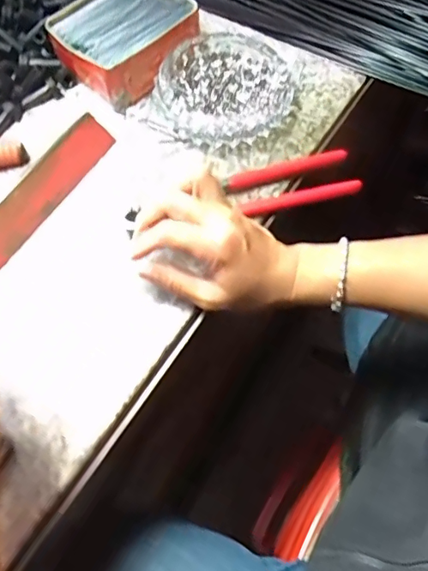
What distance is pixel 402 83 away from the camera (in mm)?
474

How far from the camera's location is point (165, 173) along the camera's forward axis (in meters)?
0.456

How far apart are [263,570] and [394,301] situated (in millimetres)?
280

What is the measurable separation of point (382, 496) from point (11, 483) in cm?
26.4

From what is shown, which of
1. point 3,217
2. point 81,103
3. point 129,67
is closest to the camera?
point 3,217

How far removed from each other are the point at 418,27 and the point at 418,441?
1.320 ft

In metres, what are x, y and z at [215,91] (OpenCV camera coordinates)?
(0.002, -0.184, 0.466)

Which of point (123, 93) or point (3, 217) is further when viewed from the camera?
point (123, 93)

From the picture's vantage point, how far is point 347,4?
0.517 m

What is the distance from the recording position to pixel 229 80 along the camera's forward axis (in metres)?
0.471

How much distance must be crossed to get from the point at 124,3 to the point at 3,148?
0.191m

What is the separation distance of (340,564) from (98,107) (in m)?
0.453

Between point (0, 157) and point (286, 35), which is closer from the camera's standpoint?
point (0, 157)

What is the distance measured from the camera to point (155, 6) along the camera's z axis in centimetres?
48.6

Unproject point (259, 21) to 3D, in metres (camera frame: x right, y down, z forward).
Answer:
(0.049, -0.283, 0.524)

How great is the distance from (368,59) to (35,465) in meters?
0.466

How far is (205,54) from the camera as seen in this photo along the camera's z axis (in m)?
0.483

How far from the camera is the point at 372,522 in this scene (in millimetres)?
369

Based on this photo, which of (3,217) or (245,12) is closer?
(3,217)

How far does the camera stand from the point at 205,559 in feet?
1.476

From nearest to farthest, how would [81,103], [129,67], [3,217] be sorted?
[3,217] < [129,67] < [81,103]

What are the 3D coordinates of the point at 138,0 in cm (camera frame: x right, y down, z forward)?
(-7.5, -28.3, 48.8)

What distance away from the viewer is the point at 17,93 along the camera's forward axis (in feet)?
1.572
